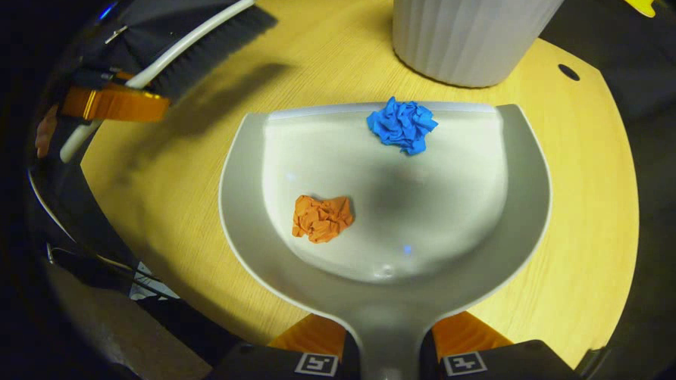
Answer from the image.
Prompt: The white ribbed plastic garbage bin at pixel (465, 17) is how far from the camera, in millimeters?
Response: roughly 147 millimeters

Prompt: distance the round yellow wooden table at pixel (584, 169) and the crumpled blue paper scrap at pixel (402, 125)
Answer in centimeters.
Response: roughly 26.9 centimeters

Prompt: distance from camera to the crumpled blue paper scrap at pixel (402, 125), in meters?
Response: roughly 0.165 meters

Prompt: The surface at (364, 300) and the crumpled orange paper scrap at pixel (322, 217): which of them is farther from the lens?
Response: the crumpled orange paper scrap at pixel (322, 217)

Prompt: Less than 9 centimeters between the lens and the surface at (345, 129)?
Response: nope

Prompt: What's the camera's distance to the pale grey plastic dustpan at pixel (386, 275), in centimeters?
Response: roughly 14.2 centimeters

